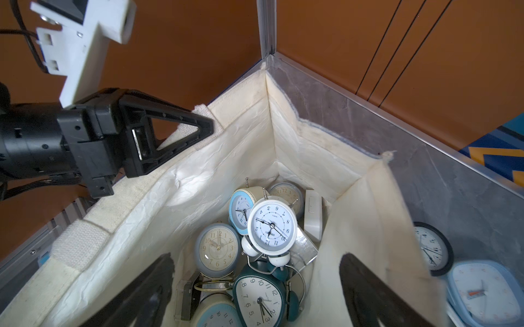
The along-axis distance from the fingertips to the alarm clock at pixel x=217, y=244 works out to seventeen centimetres.
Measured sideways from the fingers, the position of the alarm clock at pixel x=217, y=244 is seven centimetres left.
